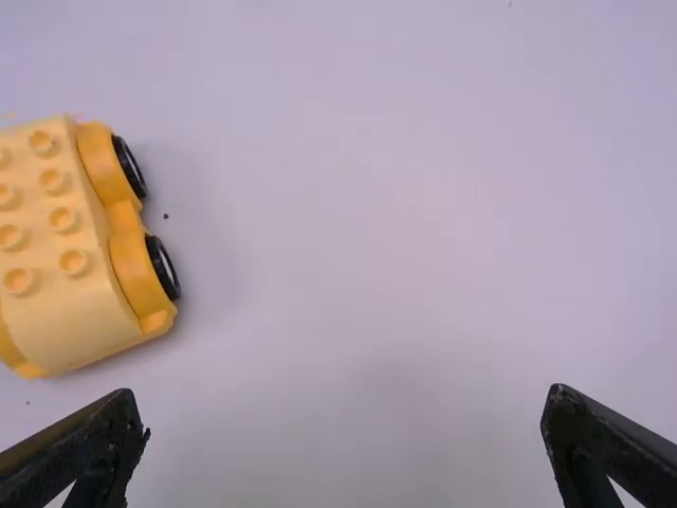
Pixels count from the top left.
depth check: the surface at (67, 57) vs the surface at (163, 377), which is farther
surface at (67, 57)
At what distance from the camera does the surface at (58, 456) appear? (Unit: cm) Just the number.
6.9
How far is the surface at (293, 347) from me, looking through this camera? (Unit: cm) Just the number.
16.9
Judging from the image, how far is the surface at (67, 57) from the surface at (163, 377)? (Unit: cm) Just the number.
16.8
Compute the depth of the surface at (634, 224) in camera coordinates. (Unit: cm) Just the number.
20.8
